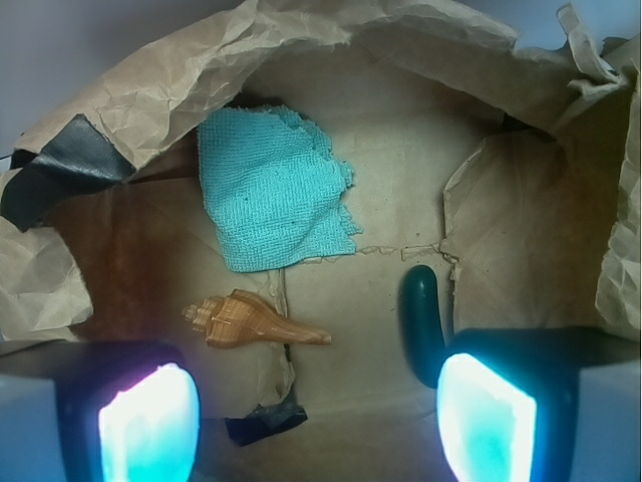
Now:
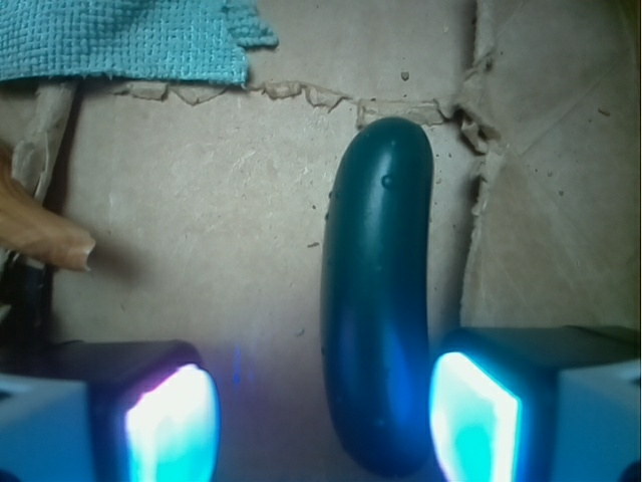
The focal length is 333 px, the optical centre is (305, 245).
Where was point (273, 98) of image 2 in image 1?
[365, 254]
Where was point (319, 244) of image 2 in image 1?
[394, 309]
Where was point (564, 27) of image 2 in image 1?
[483, 202]
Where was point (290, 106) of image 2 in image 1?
[373, 256]
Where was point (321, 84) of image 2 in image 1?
[384, 245]
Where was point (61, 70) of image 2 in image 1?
[281, 264]
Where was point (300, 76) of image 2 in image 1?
[375, 243]
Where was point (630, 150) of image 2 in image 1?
[518, 245]
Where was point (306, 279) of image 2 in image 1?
[392, 323]
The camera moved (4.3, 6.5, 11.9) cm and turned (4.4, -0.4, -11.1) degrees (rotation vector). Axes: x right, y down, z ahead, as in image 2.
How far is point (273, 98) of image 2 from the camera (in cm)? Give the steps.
In image 1: (365, 254)
Lens distortion: small
Without the rotation = (365, 254) rotated by (-4.4, 0.4, 11.1) degrees = (362, 291)
Shift in y = 291 − 98 = 193 px
Pixels from centre = 291 − 245 = 46 px
Depth = (focal length × move down − pixels from centre × move ahead) ÷ shift = (333 × 6.5 − 46 × 11.9) ÷ 193 = (2164.5 − 547.4) ÷ 193 = 1617.1 ÷ 193 = 8.4 cm
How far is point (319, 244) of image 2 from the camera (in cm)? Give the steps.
In image 1: (394, 309)
Lens distortion: small
Without the rotation = (394, 309) rotated by (-4.4, 0.4, 11.1) degrees = (381, 353)
Shift in y = 353 − 244 = 109 px
Pixels from centre = 353 − 245 = 108 px
Depth = (focal length × move down − pixels from centre × move ahead) ÷ shift = (333 × 6.5 − 108 × 11.9) ÷ 109 = (2164.5 − 1285.2) ÷ 109 = 879.3 ÷ 109 = 8.1 cm
